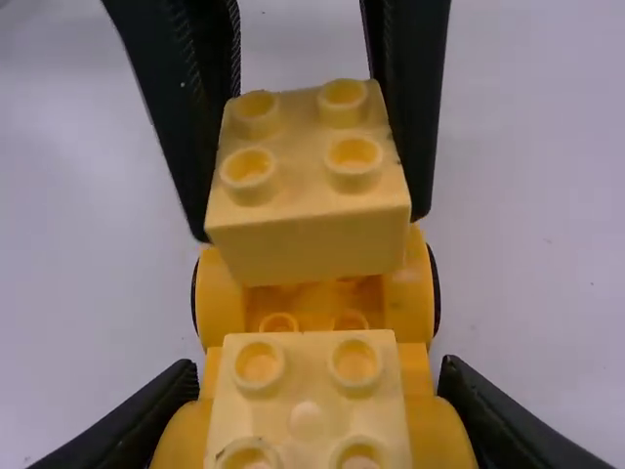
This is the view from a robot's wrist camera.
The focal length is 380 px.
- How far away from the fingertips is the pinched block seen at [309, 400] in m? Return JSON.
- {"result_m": 0.035}
